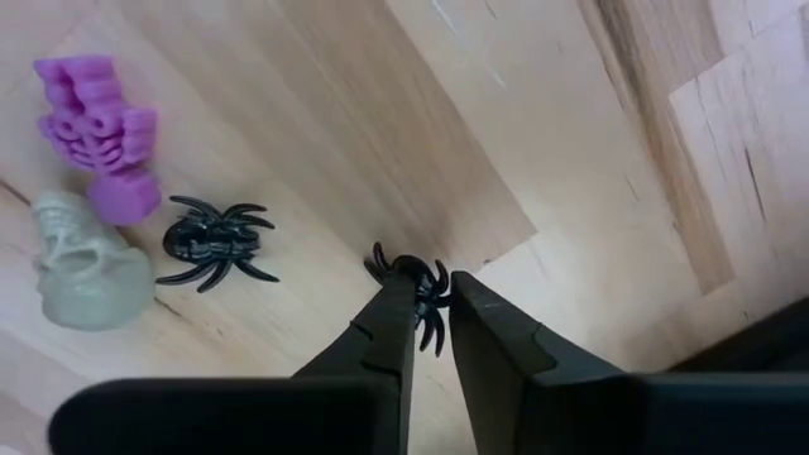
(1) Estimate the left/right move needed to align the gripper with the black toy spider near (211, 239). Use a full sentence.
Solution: To be in line with the black toy spider near (211, 239), the fingertips should slide 5.7 centimeters to the left.
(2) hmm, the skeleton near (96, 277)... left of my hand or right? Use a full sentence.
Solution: In the photo, the skeleton near (96, 277) is found to the left of the gripper.
